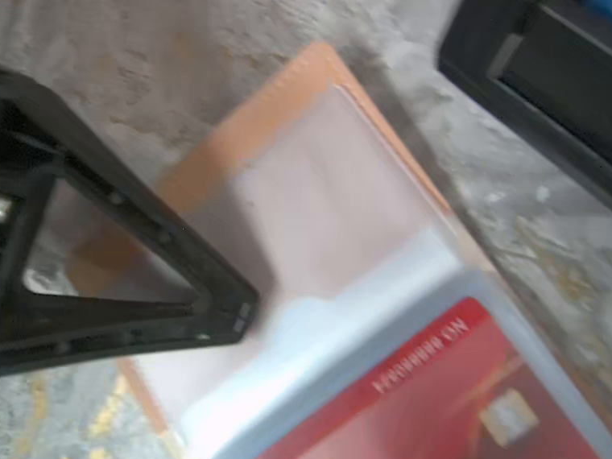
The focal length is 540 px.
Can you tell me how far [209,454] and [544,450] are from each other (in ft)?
0.281

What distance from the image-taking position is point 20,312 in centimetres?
12.9

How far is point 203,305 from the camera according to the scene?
0.139m

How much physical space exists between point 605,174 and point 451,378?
0.056m

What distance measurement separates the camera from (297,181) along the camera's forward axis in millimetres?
156

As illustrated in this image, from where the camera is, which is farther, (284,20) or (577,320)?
(284,20)

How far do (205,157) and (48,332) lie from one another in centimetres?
6.7

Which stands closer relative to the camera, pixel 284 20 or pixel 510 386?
pixel 510 386

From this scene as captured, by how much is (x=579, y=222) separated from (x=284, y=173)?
80mm

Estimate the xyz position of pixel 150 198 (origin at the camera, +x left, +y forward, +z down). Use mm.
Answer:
(38, 127, -7)

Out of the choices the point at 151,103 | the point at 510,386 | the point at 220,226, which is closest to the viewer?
the point at 510,386

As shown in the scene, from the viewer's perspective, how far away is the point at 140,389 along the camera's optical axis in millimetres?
161

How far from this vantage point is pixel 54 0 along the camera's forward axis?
0.209 meters

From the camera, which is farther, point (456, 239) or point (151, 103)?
point (151, 103)

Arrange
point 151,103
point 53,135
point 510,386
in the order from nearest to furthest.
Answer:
point 53,135, point 510,386, point 151,103

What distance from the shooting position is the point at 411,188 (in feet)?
0.480

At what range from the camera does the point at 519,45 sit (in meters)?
0.121

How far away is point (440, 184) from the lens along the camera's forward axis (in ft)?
0.521

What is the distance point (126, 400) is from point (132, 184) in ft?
0.260

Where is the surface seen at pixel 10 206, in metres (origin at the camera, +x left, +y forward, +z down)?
(0.064, 0.113, -0.005)

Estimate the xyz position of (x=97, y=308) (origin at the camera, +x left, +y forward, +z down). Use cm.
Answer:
(5.4, 13.7, 1.9)

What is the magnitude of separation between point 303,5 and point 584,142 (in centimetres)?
10.1

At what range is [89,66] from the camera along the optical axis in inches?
7.79
